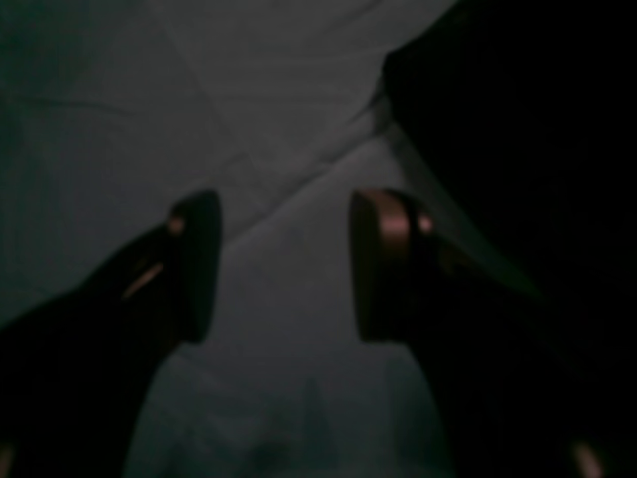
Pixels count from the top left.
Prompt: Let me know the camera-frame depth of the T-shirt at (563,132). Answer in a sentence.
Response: The distance between the camera and the T-shirt at (563,132) comes out to 171 millimetres.

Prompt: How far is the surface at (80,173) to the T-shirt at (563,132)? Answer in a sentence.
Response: The straight-line distance between the surface at (80,173) and the T-shirt at (563,132) is 293 millimetres.

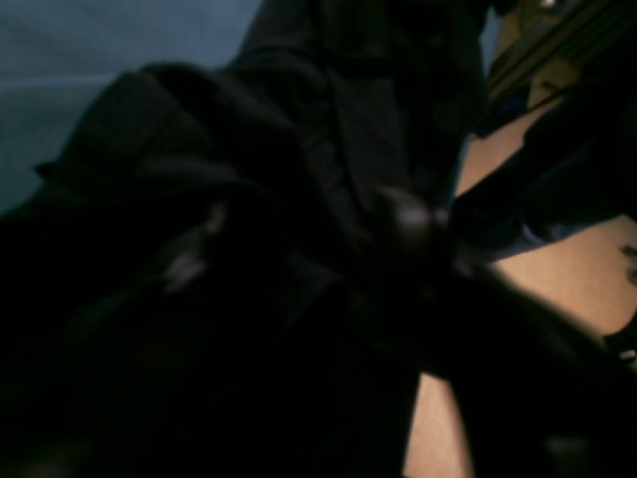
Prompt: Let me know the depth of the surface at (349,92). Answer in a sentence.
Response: The distance between the camera and the surface at (349,92) comes out to 221 millimetres.

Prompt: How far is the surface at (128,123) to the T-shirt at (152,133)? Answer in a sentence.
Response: The straight-line distance between the surface at (128,123) and the T-shirt at (152,133) is 10 millimetres.

